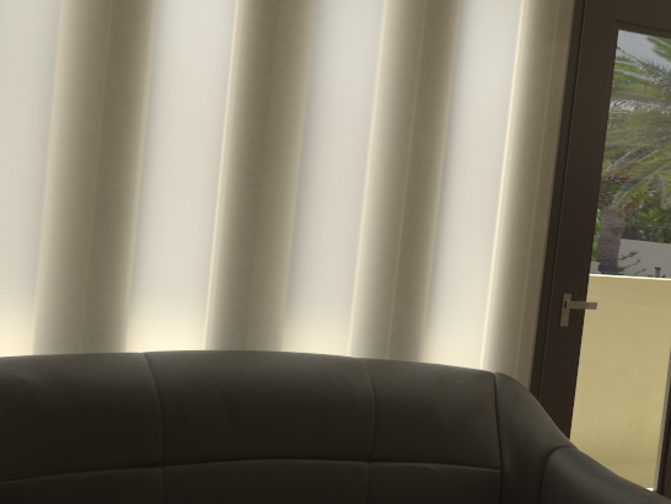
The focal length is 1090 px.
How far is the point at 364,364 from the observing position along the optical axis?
3.63 m

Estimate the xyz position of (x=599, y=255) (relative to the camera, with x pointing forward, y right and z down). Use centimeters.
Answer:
(438, 107, 1)

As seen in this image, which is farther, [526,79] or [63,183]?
[526,79]

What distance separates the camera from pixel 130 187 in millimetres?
3514

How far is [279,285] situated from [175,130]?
0.64 metres

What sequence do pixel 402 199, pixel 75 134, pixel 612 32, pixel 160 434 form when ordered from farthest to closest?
pixel 612 32, pixel 402 199, pixel 75 134, pixel 160 434

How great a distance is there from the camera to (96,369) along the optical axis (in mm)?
3225

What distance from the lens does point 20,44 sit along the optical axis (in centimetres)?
333

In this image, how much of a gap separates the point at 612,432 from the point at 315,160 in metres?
1.79

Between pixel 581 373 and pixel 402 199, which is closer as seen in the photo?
pixel 402 199

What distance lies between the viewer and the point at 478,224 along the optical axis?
4046 millimetres

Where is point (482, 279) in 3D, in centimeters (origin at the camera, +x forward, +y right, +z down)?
(408, 55, 10)

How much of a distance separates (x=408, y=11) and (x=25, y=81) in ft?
4.38

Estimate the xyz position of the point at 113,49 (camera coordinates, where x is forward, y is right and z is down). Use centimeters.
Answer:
(345, -69, -63)

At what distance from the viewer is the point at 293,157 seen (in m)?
3.72

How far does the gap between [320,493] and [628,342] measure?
5.62ft

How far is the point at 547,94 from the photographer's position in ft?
13.5

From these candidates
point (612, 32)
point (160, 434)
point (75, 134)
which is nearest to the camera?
point (160, 434)

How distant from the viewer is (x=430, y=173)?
394cm

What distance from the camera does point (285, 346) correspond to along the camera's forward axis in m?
3.79

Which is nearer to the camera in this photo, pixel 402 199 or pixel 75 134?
pixel 75 134

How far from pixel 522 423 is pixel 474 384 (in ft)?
0.73

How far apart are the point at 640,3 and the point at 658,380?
1569 mm
